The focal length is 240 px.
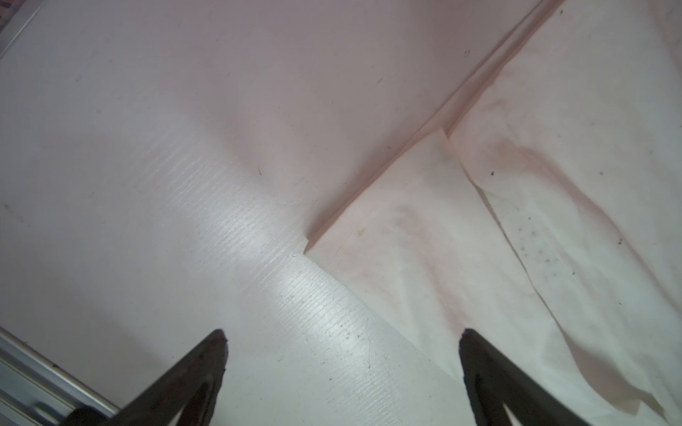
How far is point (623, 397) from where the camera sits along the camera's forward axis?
0.217m

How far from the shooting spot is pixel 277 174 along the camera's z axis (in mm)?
152

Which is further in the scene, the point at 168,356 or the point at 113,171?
the point at 168,356

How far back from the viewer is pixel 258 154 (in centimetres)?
14.9

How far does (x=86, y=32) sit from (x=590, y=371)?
42.4 cm

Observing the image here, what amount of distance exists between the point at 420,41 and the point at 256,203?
0.136 metres

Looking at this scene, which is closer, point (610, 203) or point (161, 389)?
point (161, 389)

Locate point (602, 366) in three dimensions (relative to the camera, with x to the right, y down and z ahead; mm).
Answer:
(225, 128, 207)

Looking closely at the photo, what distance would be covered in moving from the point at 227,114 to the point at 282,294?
0.117 m

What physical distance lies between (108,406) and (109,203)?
0.153 m

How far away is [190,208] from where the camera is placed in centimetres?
15.3

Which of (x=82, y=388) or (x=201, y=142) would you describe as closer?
(x=201, y=142)

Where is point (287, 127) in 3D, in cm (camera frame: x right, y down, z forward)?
(-3.4, -4.6, 14.6)

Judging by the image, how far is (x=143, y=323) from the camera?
0.170 metres

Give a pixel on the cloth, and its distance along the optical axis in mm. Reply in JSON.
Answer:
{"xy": [517, 221], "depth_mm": 170}

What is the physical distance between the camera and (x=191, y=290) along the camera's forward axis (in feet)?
0.546

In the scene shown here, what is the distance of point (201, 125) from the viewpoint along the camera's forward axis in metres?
0.143

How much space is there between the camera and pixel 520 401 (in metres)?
0.064
